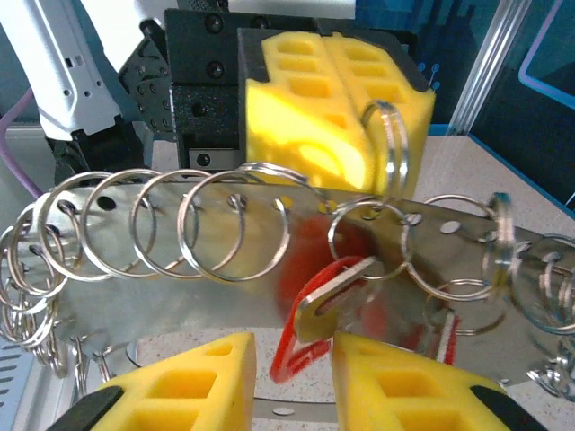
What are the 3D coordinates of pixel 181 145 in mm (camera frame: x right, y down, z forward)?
(-45, -31, 146)

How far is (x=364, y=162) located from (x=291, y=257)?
27 mm

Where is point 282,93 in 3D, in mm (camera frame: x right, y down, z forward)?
(-1, -30, 83)

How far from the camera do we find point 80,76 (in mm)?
330

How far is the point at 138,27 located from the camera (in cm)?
22.4

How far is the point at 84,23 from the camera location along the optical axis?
1.106ft

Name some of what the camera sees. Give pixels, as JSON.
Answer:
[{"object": "thin silver keyring", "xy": [395, 153]}, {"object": "ring-lined strip", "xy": [181, 306]}, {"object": "red-headed key", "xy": [322, 304]}]

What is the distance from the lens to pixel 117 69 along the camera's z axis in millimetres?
247

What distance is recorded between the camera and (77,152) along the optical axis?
351 millimetres

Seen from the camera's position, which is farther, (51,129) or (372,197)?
(51,129)

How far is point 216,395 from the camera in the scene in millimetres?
61

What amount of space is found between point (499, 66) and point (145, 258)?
3.062ft

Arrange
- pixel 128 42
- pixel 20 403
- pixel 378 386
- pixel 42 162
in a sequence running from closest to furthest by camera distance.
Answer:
pixel 378 386 < pixel 128 42 < pixel 20 403 < pixel 42 162

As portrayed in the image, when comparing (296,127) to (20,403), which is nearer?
(296,127)

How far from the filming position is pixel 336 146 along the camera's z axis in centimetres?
7.5

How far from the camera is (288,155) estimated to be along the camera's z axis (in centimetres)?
8.3

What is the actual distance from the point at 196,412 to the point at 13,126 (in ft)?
2.519

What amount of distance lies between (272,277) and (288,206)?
0.021 metres
